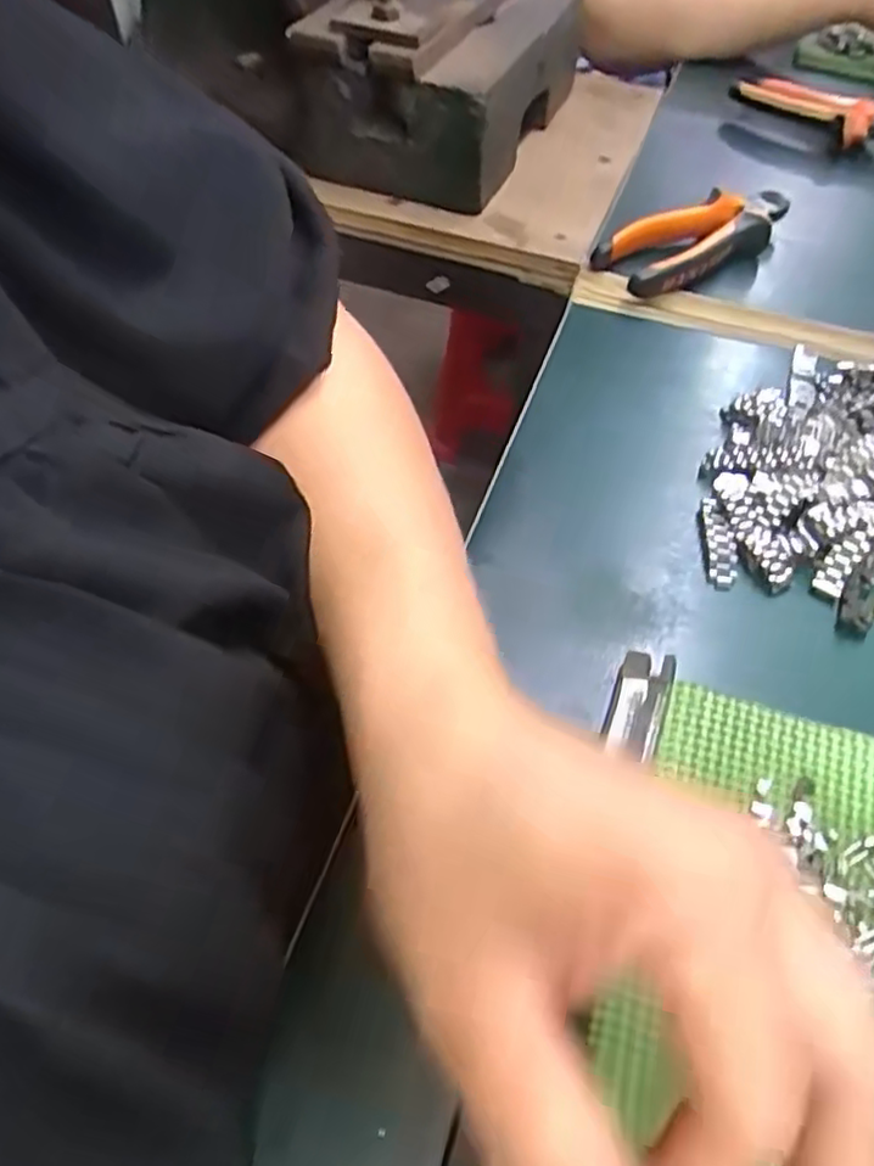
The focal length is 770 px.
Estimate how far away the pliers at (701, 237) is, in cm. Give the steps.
Edges: (594, 269), (784, 195)
Real span across the view ≈ 12.9 cm
Span in the image = √((784 - 594)² + (269 - 195)²) = 204 px
Depth = focal length · real span / span in the image = 770 · 12.9 / 204 = 48.7 cm
